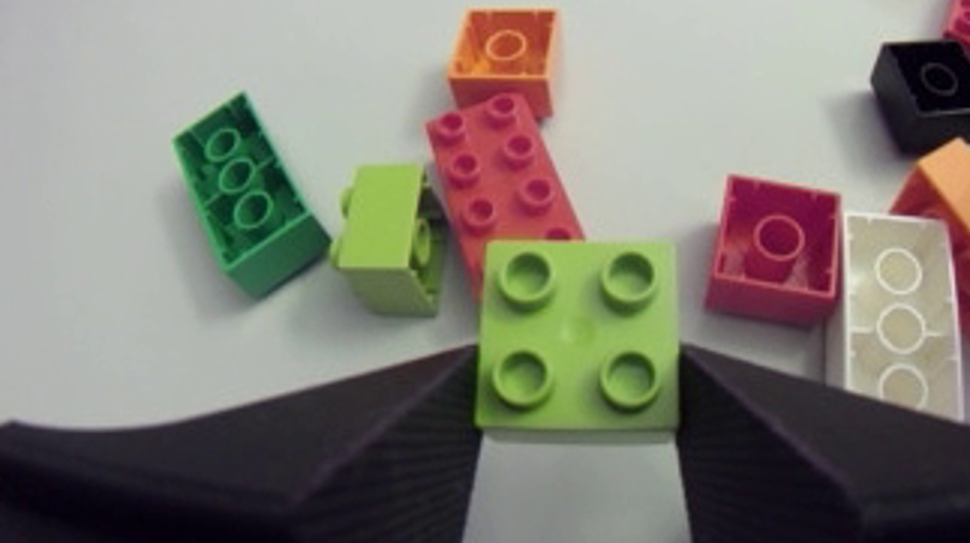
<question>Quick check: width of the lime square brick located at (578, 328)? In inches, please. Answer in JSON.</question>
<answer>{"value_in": 1.2}</answer>
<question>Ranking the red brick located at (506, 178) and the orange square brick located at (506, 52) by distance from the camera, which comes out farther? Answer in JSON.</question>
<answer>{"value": "orange square brick"}</answer>
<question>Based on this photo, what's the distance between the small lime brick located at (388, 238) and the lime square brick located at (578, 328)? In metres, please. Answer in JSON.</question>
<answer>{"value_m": 0.078}</answer>
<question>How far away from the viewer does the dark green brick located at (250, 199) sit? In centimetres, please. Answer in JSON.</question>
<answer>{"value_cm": 19.0}</answer>
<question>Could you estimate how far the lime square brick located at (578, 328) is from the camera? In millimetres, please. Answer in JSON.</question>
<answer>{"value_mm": 106}</answer>
